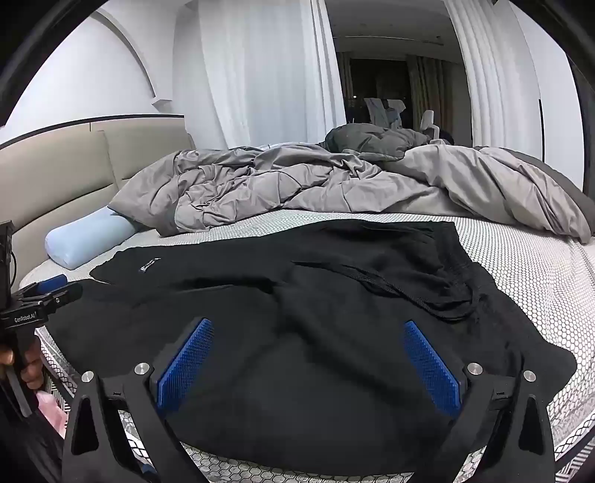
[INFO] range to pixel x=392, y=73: 3.01 meters
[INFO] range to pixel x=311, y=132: 1.71 meters
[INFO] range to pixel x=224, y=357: 0.19 meters
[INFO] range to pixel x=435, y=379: 0.07 meters
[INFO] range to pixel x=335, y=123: 1.64 meters
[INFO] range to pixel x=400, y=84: 3.08 meters
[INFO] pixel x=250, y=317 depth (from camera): 0.25 meters
